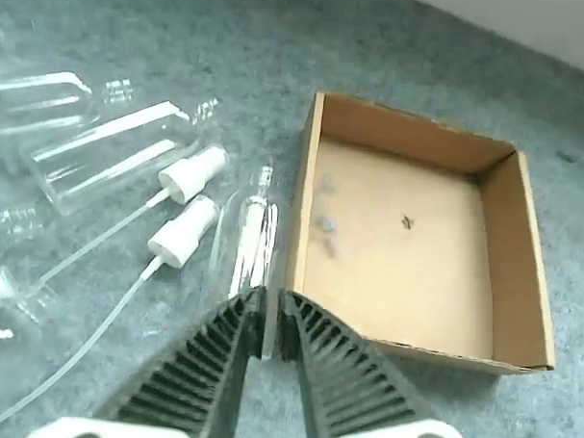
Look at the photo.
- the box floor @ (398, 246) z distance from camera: 28.0cm.
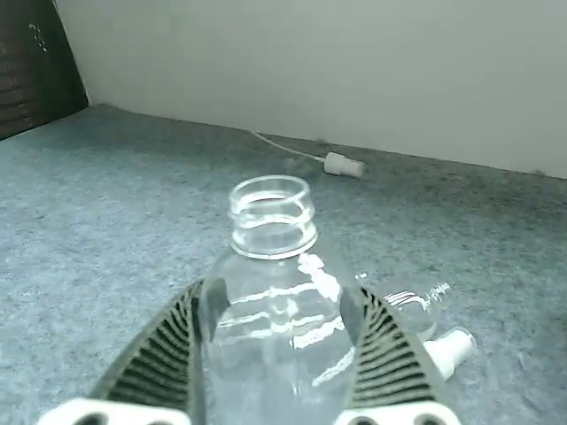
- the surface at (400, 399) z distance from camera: 8.1cm.
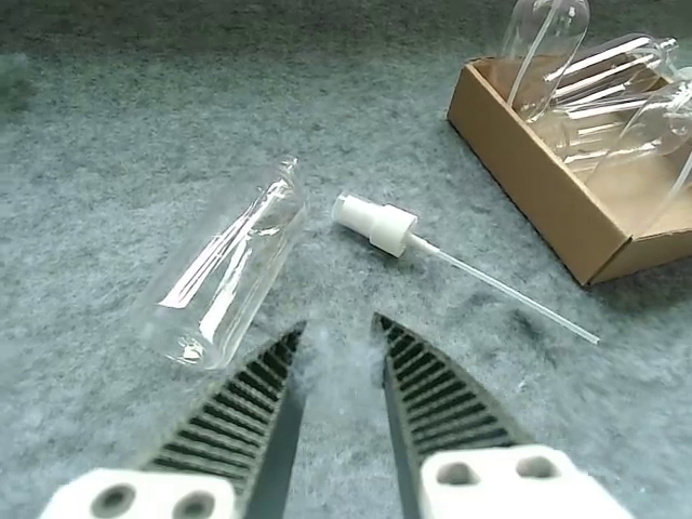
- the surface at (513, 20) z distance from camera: 28.5cm.
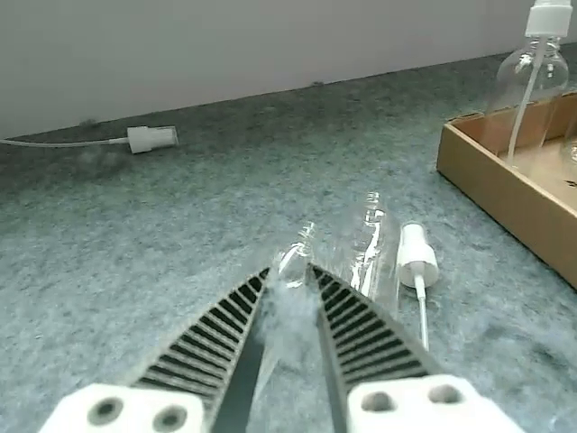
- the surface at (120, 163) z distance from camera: 35.2cm.
